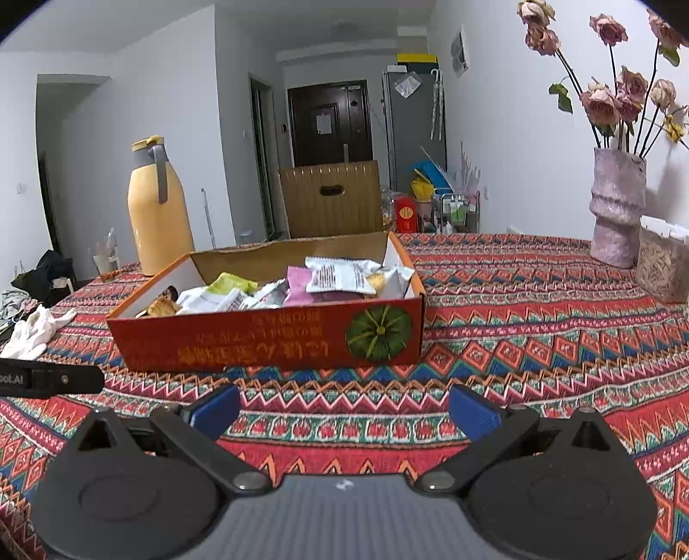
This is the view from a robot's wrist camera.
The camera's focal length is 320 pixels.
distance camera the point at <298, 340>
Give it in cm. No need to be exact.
approx. 28 centimeters

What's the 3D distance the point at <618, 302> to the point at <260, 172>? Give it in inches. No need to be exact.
approx. 148 inches

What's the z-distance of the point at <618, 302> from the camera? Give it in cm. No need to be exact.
approx. 35 centimeters

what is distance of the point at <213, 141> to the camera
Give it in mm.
approx. 2398 millimeters

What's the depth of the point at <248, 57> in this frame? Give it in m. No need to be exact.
approx. 2.65 meters

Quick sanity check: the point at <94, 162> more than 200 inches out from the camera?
no

